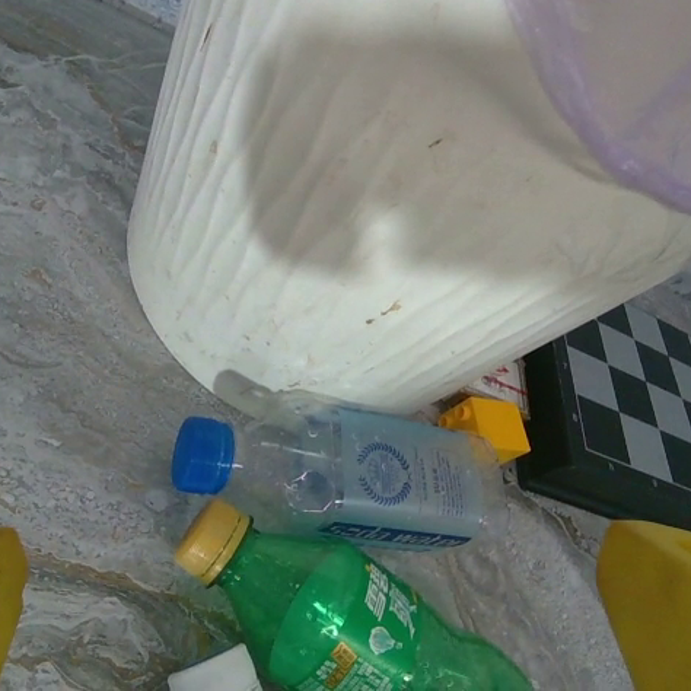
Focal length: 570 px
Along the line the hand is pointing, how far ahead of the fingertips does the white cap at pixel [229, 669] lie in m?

approx. 0.061 metres

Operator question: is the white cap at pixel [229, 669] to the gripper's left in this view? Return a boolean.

true

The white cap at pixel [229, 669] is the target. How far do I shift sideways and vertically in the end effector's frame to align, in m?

left: 0.027 metres and down: 0.118 metres

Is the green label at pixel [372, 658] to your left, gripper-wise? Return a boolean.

false

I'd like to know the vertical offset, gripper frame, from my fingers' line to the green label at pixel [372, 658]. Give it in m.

down: 0.122 metres

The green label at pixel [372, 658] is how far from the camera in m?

approx. 0.207 metres

